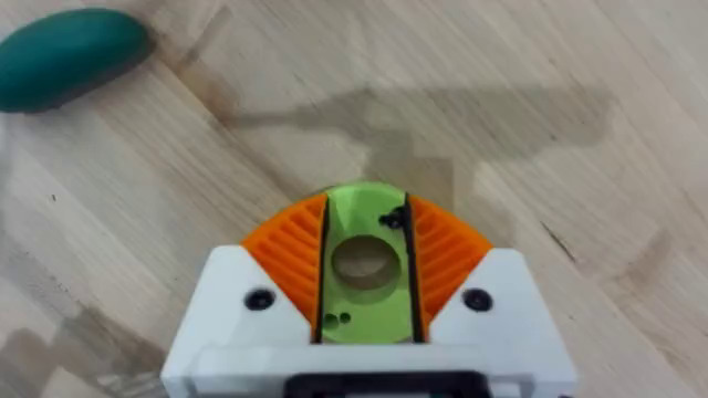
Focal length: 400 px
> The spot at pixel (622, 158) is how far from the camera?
21.5 cm
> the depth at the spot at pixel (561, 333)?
23.1 cm
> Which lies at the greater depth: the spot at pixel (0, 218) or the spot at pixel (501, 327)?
The spot at pixel (0, 218)
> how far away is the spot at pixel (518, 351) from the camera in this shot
11.5 cm
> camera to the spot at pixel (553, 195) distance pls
21.9 cm
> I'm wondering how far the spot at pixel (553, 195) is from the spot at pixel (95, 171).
25.4 cm
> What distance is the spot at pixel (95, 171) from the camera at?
22.7 cm
